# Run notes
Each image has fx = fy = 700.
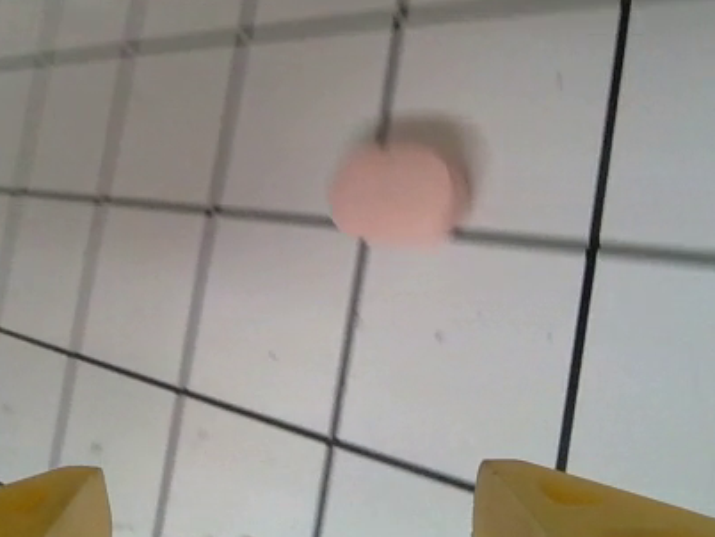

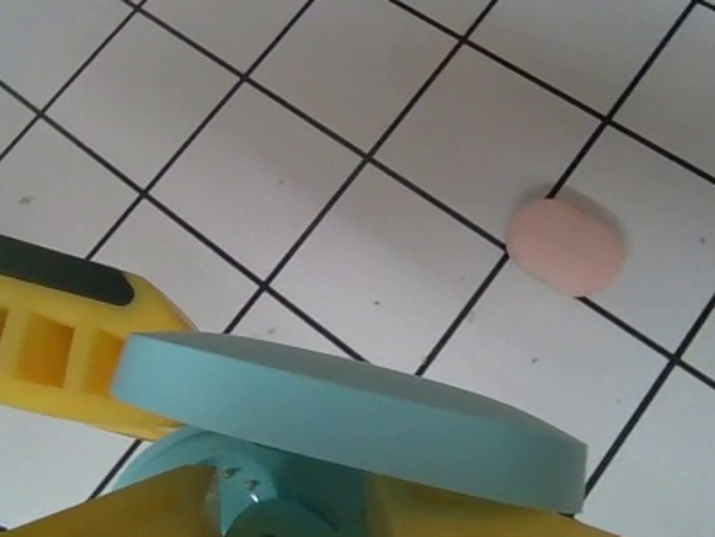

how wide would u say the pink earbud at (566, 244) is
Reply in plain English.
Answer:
I'd estimate 61 mm.
